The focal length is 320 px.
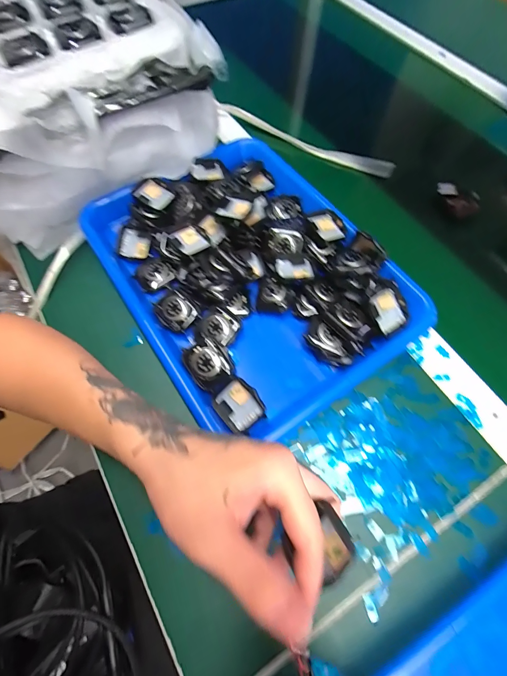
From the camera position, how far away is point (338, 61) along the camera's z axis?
934mm

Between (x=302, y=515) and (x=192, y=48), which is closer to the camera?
(x=302, y=515)

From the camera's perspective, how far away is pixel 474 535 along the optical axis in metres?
0.25

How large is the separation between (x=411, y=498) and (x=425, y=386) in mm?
102

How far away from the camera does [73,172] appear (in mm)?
317

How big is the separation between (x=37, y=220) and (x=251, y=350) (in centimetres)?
27.5

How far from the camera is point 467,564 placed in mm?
247

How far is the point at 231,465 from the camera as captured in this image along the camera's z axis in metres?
0.18

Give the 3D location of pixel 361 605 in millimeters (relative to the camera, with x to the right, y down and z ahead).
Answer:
(80, 198, 234)

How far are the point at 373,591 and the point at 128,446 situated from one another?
0.697 ft

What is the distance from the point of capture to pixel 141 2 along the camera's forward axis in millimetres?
303

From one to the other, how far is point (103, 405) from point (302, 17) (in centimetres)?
95.1

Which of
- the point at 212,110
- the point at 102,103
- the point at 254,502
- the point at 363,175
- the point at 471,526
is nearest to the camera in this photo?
the point at 254,502

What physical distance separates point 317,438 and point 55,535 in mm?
307

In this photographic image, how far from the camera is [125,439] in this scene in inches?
7.60

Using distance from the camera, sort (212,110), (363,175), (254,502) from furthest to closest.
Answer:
(363,175) > (212,110) > (254,502)

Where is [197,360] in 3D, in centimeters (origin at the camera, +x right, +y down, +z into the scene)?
(-5.0, 2.0, 28.3)

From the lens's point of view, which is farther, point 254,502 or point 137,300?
point 137,300

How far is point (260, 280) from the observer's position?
1.112 feet

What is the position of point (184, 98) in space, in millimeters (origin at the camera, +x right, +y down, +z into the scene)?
(-70, -242, 320)

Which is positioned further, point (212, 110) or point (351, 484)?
point (212, 110)

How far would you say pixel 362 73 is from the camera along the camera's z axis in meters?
1.10

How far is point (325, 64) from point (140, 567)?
1.20 m
